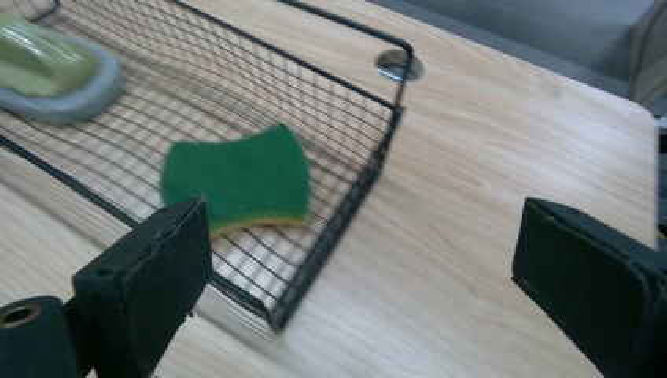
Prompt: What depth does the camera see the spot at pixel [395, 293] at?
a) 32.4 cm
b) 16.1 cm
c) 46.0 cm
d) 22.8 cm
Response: d) 22.8 cm

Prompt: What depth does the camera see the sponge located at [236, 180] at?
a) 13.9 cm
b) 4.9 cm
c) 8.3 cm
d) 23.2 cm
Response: d) 23.2 cm

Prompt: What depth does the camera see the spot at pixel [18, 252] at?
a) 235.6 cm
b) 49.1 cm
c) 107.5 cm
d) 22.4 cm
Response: d) 22.4 cm

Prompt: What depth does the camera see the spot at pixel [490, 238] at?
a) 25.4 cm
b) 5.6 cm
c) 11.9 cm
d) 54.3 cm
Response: a) 25.4 cm

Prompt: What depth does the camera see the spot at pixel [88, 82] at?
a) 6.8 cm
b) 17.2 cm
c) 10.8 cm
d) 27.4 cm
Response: d) 27.4 cm

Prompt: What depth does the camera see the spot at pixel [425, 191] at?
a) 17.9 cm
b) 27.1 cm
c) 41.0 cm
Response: b) 27.1 cm

